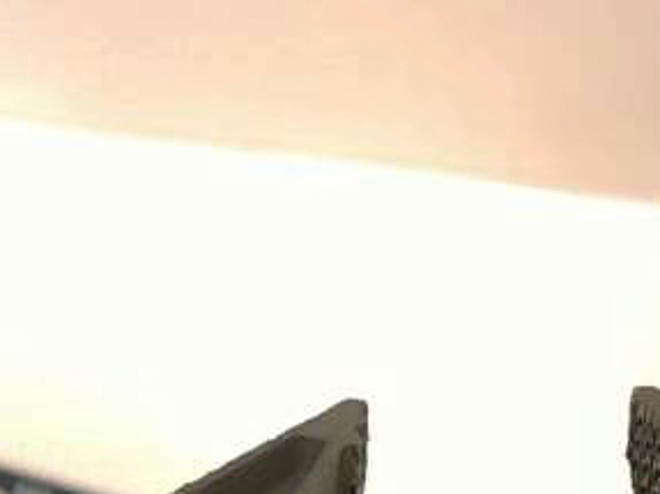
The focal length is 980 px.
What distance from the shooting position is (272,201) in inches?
21.37

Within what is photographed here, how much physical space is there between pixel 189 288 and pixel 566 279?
0.628 feet

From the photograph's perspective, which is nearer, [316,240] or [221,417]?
[221,417]

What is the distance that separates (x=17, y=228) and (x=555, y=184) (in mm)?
293

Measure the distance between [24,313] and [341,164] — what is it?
0.184 metres

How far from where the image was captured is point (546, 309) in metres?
0.471

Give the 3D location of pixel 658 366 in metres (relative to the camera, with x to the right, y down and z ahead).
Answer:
(0.154, 0.056, 0.442)

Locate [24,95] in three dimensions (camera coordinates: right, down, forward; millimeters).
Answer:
(-176, -88, 593)

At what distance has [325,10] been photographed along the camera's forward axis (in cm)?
48.5

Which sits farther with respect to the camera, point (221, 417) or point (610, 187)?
point (610, 187)

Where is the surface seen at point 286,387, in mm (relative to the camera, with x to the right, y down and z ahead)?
(-19, 66, 462)

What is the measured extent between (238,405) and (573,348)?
159 mm

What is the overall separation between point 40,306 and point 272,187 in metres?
0.136

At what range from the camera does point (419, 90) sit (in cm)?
50.5

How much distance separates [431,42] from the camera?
1.586 ft

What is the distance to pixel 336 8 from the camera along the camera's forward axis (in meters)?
0.483

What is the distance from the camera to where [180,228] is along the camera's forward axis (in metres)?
0.537

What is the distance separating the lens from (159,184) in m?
0.560

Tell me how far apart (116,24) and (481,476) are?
30.0 cm

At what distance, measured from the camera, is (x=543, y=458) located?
0.419 m
